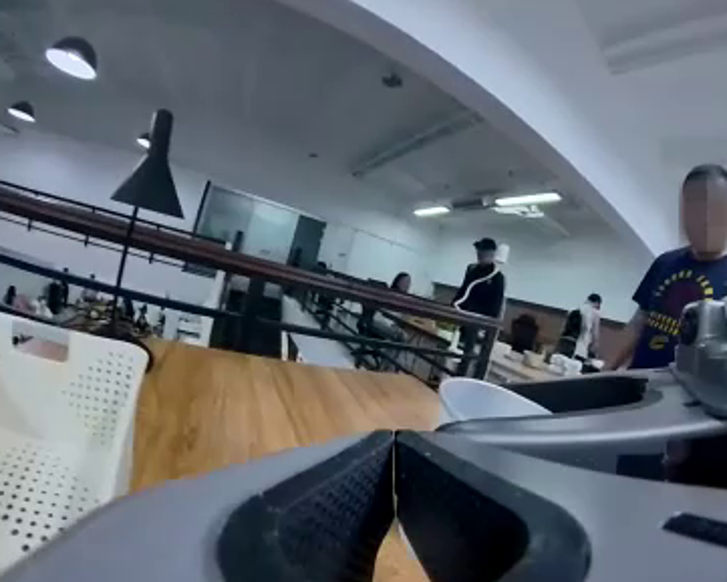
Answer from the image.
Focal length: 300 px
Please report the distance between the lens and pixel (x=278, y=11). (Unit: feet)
The depth is 7.6 ft.

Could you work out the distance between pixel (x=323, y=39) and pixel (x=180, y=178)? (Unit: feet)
~14.1 ft

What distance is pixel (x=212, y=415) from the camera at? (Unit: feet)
1.5 ft, roughly.

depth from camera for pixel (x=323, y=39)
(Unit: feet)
Roughly 8.8 ft from the viewpoint.

